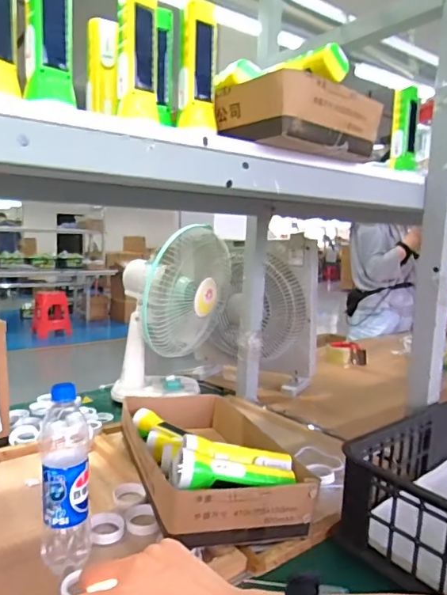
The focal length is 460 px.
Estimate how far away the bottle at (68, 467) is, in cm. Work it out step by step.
Endpoints: (63, 382), (63, 577)
True size ≈ 24.6 cm
Size in the image = 577 − 382 = 195 px
Depth = focal length × true size / size in the image = 460 × 24.6 / 195 = 58.0 cm
